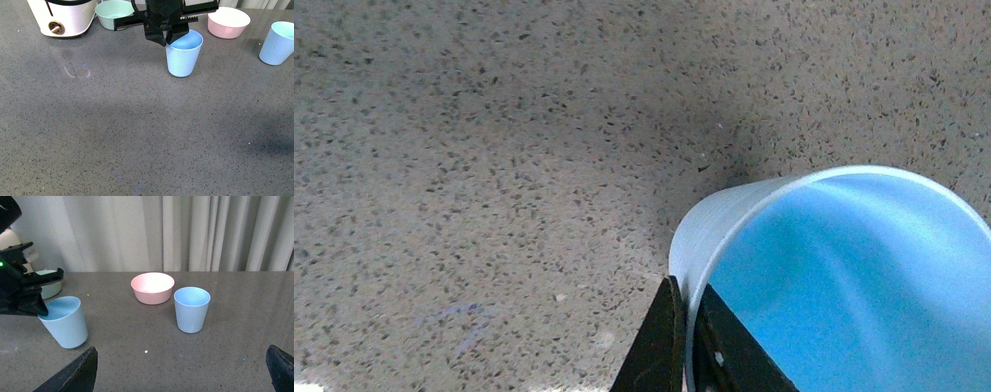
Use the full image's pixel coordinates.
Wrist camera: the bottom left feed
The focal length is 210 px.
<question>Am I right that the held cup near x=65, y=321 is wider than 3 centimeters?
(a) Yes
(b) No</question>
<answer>a</answer>
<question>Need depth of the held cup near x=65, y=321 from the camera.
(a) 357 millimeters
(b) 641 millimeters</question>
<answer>a</answer>
